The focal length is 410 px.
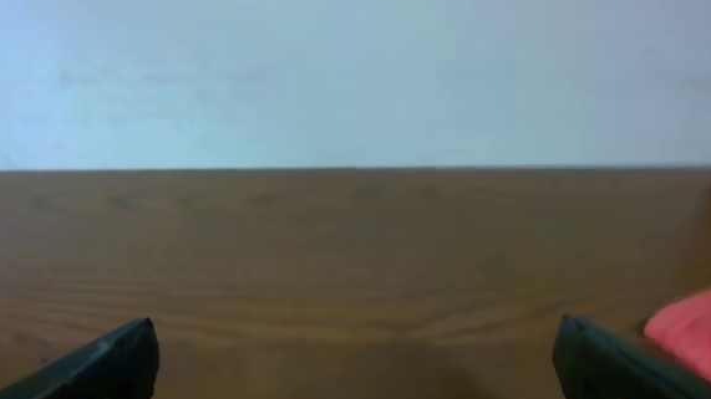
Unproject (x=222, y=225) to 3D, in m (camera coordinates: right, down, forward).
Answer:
(-0.156, 0.031, 0.471)

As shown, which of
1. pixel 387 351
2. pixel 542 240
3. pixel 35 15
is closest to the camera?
pixel 387 351

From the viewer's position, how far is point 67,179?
0.58m

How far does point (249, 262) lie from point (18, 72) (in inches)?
18.78

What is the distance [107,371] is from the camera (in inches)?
3.02

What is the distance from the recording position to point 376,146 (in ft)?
1.98

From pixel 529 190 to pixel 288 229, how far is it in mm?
323

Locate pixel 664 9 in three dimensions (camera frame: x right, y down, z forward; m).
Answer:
(0.398, -0.246, 0.520)

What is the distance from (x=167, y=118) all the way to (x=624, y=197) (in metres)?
0.64

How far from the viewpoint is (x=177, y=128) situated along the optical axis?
23.51 inches

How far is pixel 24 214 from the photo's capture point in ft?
1.64

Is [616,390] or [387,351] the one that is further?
[387,351]

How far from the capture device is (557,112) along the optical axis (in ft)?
1.90

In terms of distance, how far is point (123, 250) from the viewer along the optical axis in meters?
0.43

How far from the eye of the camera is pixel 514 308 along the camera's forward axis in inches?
13.78

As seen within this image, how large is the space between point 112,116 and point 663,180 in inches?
31.42

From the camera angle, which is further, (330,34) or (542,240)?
(330,34)
